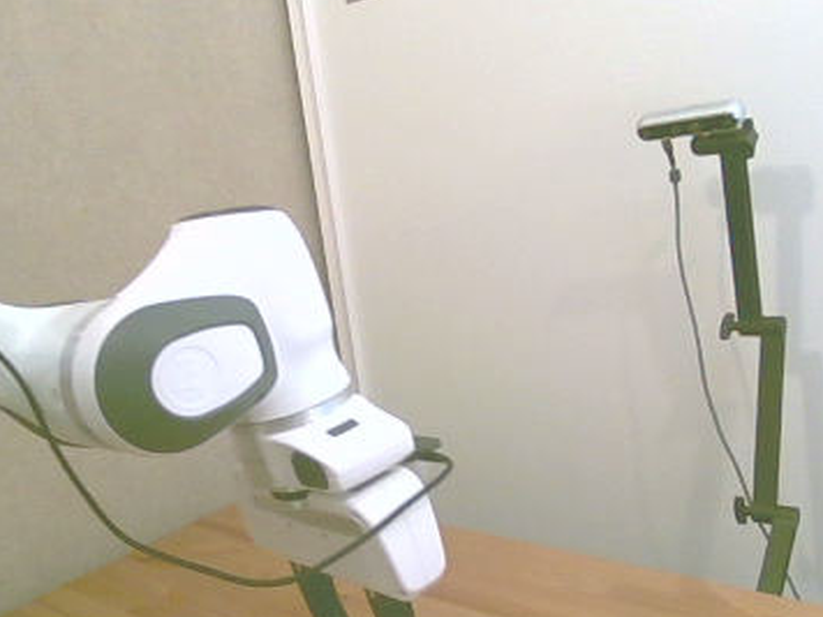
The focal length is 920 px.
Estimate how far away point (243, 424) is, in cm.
58.6
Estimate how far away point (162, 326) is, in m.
0.50
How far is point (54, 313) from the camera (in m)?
0.58
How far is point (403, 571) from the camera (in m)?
0.55
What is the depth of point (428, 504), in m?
0.57
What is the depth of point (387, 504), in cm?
55.2
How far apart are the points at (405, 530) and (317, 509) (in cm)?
8.4
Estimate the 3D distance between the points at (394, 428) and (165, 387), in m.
0.14
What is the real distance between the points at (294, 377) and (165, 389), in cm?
9.6
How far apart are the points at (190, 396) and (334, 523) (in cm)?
14.4
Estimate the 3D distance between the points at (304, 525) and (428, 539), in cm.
11.0
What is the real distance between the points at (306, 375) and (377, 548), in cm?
11.7
